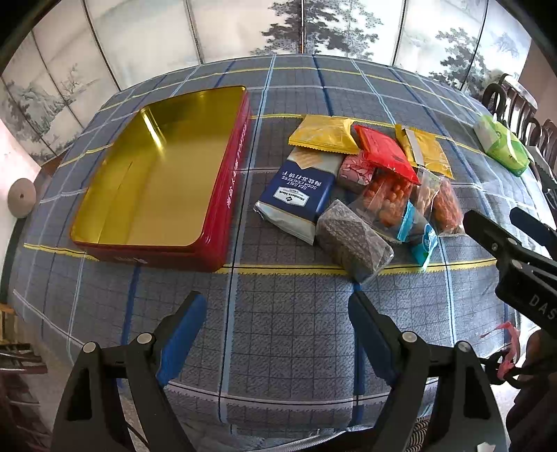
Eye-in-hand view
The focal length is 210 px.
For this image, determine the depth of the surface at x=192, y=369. 14 centimeters
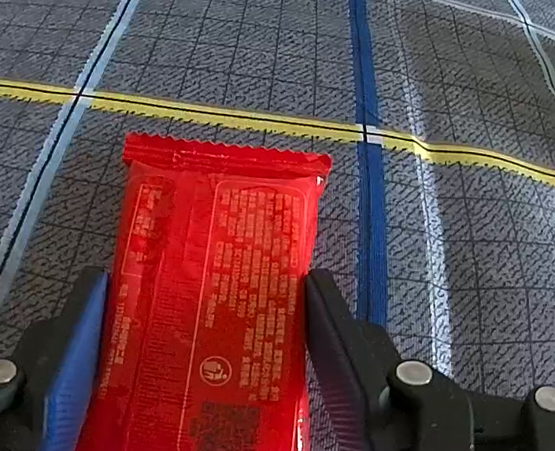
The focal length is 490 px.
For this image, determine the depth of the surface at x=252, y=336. 11 centimeters
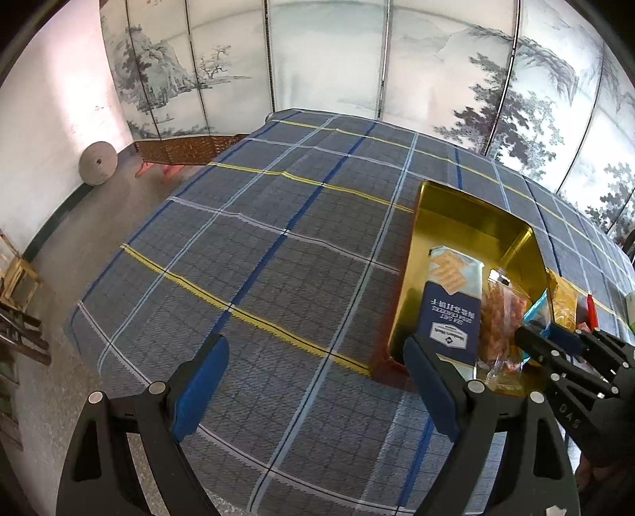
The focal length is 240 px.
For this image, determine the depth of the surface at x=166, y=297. 22 centimeters
